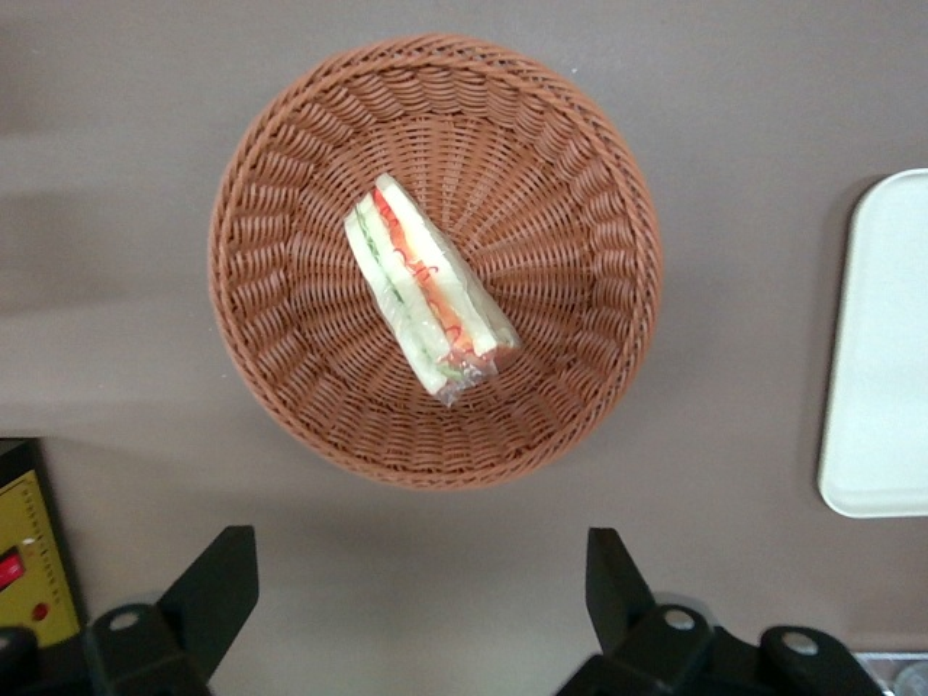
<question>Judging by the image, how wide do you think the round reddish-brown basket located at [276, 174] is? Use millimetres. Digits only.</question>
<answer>287</answer>
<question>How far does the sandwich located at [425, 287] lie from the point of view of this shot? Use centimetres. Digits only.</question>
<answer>32.0</answer>
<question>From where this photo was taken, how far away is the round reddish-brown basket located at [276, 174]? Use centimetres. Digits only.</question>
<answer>36.4</answer>
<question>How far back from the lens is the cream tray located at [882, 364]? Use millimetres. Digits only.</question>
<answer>418</answer>
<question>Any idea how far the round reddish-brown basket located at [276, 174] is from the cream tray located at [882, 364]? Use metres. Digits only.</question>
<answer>0.456</answer>
